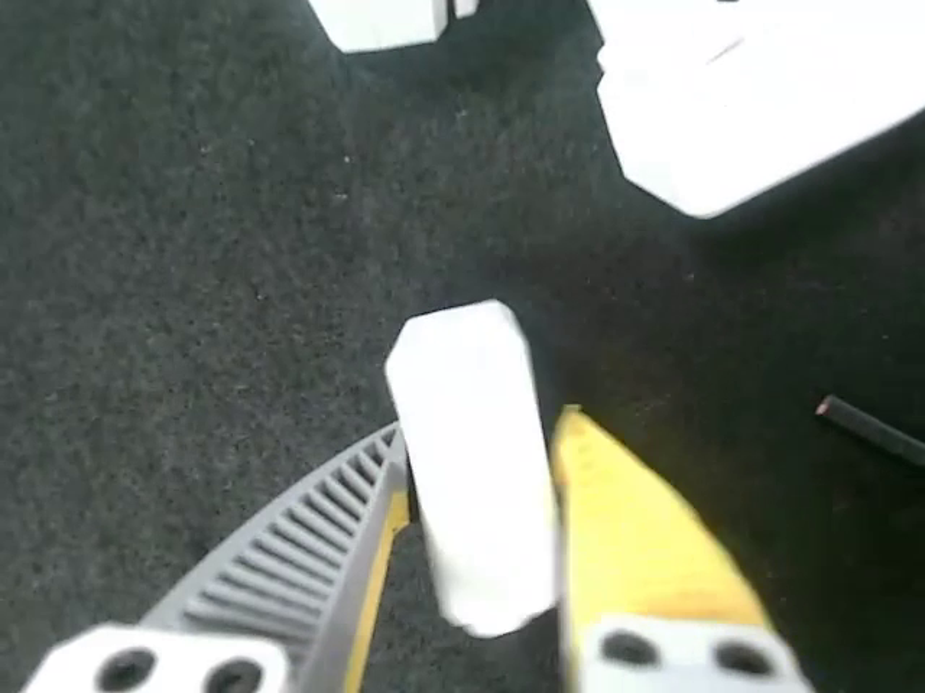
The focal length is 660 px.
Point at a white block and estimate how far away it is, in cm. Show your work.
Pixel: (457, 367)
Edge pixels: (445, 310), (518, 627)
Apparent size = √((518 − 445)² + (627 − 310)²) = 325 px
Actual size ≈ 5.4 cm
Distance = focal length × actual size ÷ apparent size = 660 × 5.4 ÷ 325 = 11.0 cm
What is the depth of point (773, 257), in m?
0.123
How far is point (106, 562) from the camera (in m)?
0.138
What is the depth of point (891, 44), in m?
0.093
